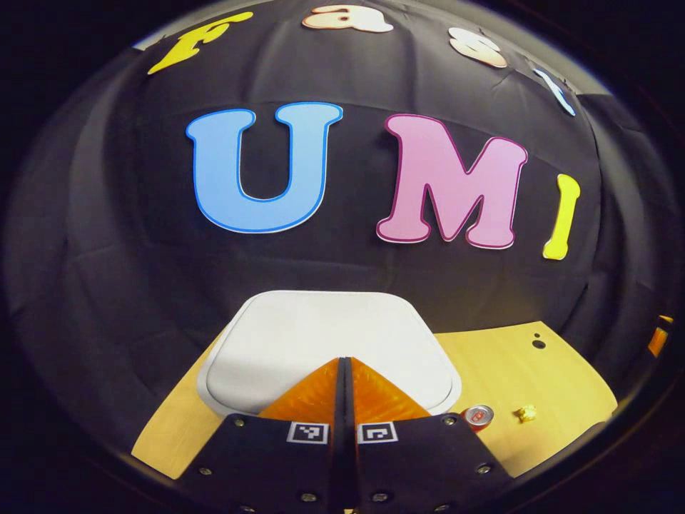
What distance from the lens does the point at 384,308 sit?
261mm

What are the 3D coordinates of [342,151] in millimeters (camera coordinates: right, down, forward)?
(0, -240, 413)

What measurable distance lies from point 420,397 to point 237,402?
4.95 inches

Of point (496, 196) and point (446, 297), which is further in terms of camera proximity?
point (446, 297)

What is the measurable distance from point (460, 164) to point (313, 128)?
0.317 meters

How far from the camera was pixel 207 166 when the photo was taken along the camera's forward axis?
386mm

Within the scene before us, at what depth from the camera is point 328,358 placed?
17.2 centimetres

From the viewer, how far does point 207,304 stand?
0.552 m

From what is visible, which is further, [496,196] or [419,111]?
[496,196]

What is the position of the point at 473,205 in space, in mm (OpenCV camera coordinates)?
(291, -133, 437)

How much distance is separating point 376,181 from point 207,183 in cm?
35.7

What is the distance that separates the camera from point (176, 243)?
1.529ft

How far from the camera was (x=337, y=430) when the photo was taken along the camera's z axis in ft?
0.221

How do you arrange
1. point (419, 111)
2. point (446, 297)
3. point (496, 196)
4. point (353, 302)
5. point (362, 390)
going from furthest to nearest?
1. point (446, 297)
2. point (496, 196)
3. point (419, 111)
4. point (353, 302)
5. point (362, 390)

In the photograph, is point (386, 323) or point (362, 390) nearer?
point (362, 390)

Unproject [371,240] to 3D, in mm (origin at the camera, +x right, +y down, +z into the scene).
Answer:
(62, -39, 484)

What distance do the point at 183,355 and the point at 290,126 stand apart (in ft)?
2.962

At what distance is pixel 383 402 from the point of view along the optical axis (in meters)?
0.090

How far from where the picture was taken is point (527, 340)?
524 millimetres

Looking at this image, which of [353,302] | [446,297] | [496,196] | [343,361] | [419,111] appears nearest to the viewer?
[343,361]

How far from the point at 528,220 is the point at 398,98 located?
464mm

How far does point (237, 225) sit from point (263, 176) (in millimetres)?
129

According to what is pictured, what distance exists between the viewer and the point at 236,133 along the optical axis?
364 mm
